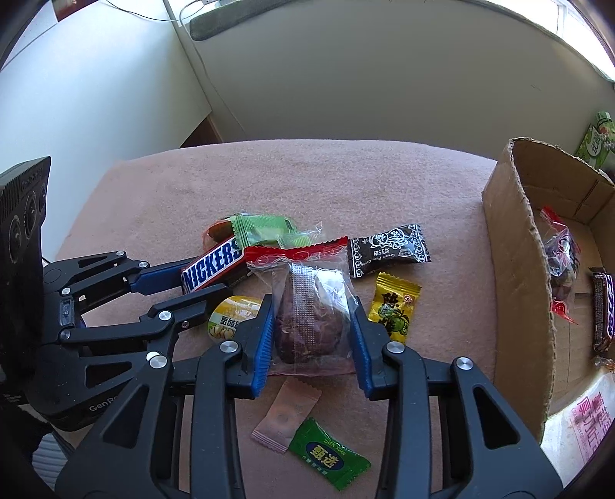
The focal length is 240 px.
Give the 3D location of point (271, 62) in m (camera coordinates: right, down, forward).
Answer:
(-0.092, -0.438, 0.452)

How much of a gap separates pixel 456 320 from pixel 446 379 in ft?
0.230

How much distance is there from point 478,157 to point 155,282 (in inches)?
11.39

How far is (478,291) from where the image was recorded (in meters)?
0.119

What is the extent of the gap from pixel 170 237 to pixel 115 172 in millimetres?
279

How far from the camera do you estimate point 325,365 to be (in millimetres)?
91

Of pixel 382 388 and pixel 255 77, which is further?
pixel 255 77

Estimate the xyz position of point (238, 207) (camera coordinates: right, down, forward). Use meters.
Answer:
(-0.059, -0.029, 0.192)

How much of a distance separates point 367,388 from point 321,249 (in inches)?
2.75

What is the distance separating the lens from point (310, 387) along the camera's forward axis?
114 millimetres

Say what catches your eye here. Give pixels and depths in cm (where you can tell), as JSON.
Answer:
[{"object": "green candy", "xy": [328, 455]}, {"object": "dark bar", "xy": [601, 311]}, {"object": "open cardboard box", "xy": [515, 276]}, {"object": "black-and-white candy", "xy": [388, 249], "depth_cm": 13.6}, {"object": "dark brown pastry", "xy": [309, 318], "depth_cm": 9.3}, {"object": "pale pink wrapper", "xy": [286, 414], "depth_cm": 10.7}]

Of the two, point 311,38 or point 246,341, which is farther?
point 311,38

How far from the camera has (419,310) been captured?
124mm

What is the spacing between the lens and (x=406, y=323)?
117 millimetres

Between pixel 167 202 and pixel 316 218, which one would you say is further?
pixel 167 202

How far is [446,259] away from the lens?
135 mm

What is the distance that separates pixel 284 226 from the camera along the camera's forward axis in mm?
163

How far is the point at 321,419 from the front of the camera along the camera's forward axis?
4.05 inches
